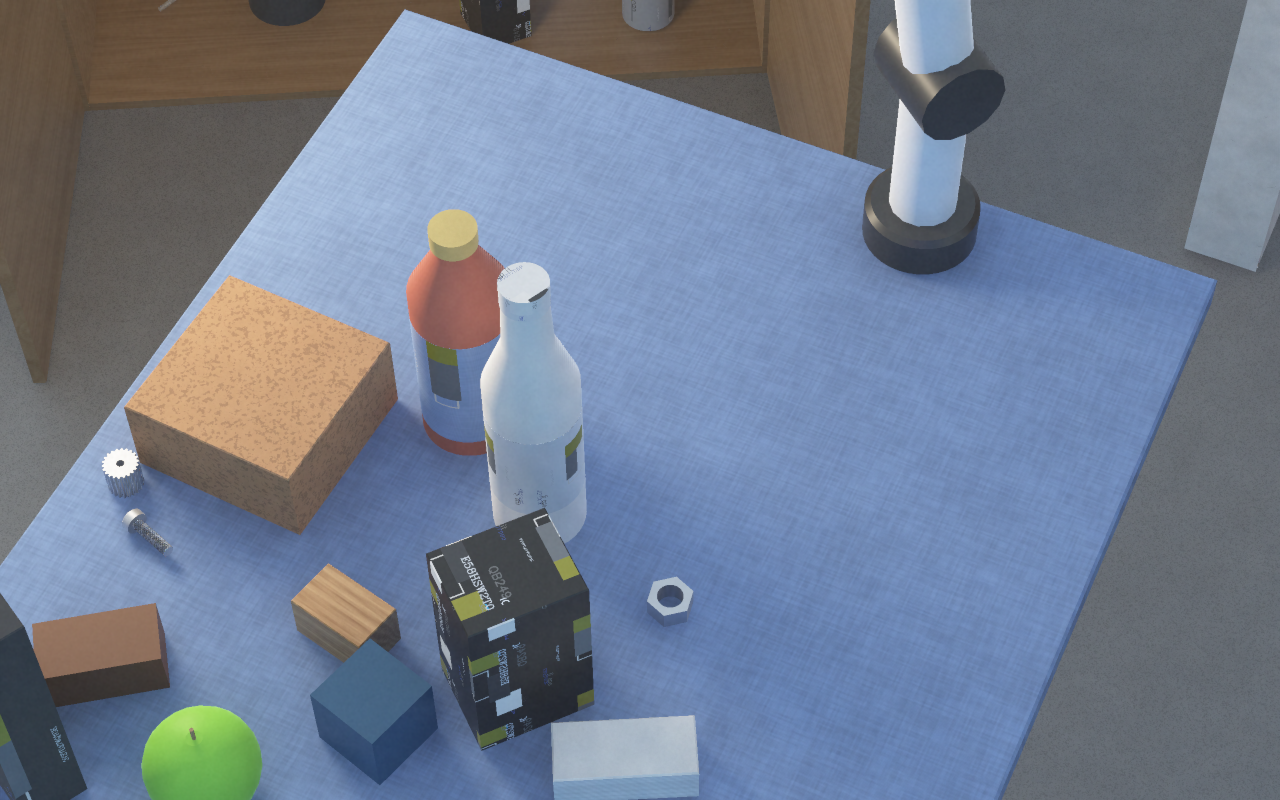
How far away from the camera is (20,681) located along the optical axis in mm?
1388

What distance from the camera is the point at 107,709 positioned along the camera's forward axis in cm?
153.7

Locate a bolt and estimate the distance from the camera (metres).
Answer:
[140, 526], 1.604 metres

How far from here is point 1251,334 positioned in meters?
2.759

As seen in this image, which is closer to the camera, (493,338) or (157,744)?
(157,744)

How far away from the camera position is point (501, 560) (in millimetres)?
1443

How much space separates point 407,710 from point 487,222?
1.378 feet

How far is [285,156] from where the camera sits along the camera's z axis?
292.5cm

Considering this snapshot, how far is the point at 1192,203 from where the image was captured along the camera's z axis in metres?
2.871

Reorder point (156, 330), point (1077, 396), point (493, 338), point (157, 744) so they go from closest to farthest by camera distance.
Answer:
point (157, 744), point (493, 338), point (1077, 396), point (156, 330)

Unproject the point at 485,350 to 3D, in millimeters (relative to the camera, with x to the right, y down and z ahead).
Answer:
(-95, -31, 1564)

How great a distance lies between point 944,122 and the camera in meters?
1.614

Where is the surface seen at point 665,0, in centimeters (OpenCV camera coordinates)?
(3.0, -47.1, 298.6)

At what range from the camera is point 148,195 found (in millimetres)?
2891

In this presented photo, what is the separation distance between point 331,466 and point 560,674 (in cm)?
22.9

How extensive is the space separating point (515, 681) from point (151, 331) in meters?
1.401

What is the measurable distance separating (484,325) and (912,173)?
322mm

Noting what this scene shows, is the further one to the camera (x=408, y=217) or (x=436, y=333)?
(x=408, y=217)
